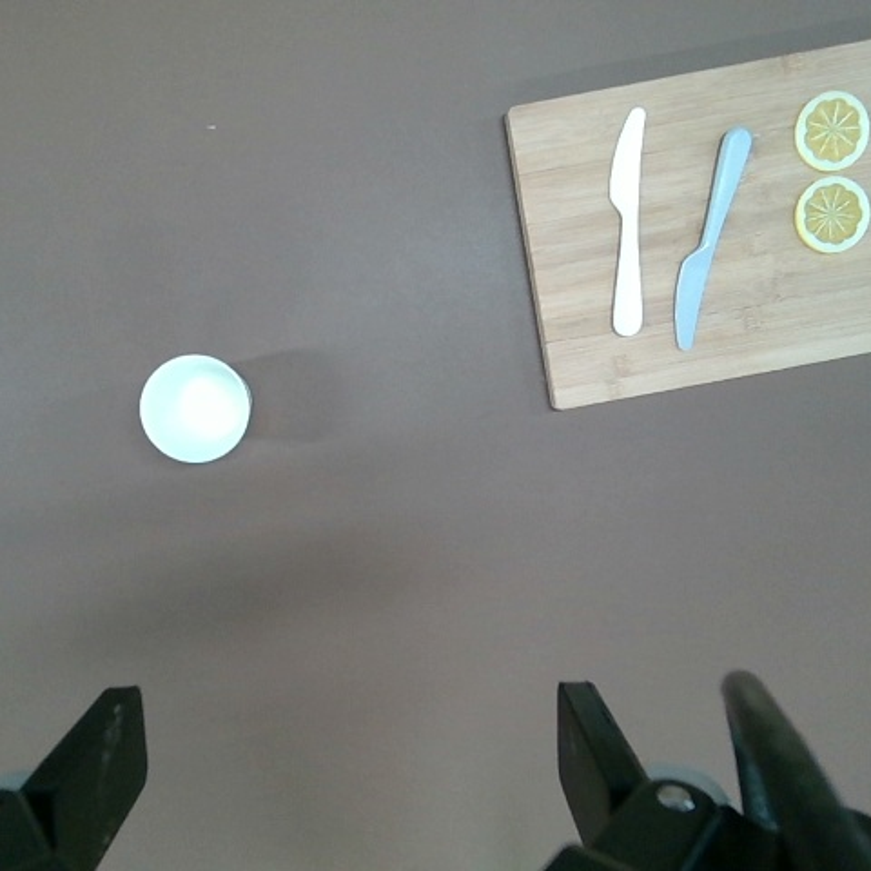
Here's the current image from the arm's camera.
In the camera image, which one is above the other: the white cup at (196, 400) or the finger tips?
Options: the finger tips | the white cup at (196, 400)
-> the white cup at (196, 400)
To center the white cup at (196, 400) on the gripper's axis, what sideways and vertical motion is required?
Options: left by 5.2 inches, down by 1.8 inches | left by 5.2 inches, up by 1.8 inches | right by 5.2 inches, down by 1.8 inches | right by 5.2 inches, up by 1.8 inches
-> left by 5.2 inches, up by 1.8 inches
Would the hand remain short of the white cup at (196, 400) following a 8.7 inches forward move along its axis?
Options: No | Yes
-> Yes
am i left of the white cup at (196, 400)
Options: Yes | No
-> No
